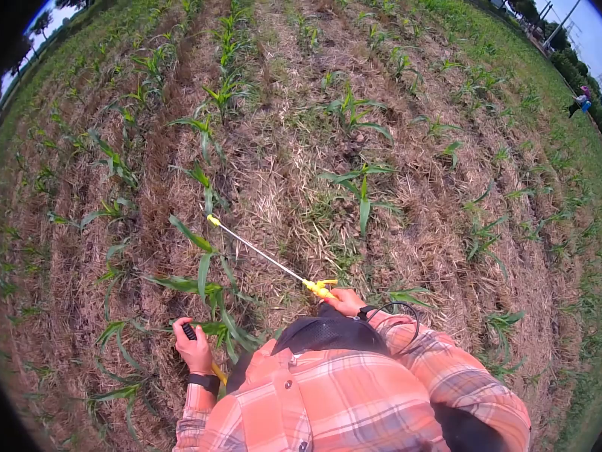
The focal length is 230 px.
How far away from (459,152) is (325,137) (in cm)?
119.5

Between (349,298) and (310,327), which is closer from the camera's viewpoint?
(310,327)

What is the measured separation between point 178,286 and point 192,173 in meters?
0.615

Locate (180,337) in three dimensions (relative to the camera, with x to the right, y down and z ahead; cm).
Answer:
(-24.6, 21.8, 37.8)

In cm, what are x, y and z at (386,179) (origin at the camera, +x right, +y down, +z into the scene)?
(54.3, -30.4, 139.7)

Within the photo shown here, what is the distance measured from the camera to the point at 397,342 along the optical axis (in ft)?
1.187

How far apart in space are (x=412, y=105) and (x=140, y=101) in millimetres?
2453

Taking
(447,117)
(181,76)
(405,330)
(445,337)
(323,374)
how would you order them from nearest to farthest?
(323,374) → (445,337) → (405,330) → (181,76) → (447,117)

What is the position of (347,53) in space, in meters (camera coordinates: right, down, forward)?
(0.418, -1.690, 1.773)

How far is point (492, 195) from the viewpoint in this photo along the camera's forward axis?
1513 mm

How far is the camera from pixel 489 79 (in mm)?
1739

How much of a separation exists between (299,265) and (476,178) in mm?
1685

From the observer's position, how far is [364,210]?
109.2cm

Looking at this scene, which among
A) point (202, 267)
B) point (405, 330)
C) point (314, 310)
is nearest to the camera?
point (405, 330)

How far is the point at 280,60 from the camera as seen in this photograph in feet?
5.977

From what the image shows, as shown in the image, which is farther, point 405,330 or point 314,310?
point 314,310

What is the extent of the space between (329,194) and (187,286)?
3.050ft

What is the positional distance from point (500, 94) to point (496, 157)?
165.1 centimetres

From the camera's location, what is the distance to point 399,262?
1266 millimetres

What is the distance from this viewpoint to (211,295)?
902mm

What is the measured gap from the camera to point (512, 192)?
5.088ft

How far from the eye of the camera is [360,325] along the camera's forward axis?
0.370 metres
